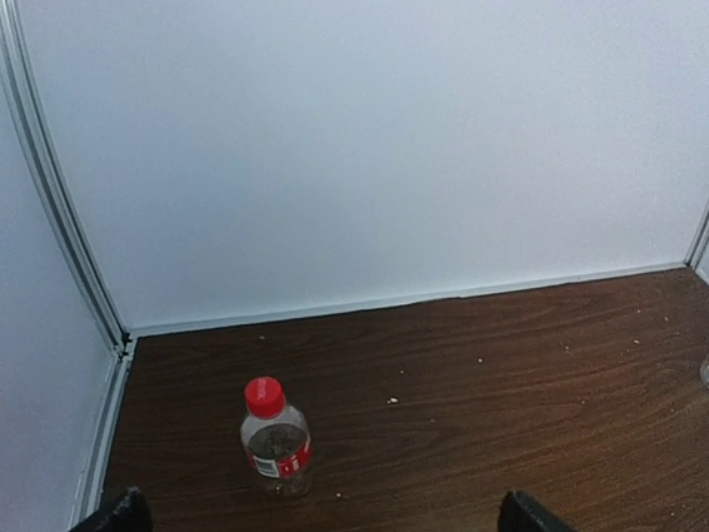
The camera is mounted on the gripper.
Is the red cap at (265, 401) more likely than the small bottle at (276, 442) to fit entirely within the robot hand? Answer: Yes
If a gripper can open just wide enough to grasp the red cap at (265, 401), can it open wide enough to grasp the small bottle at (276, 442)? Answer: No
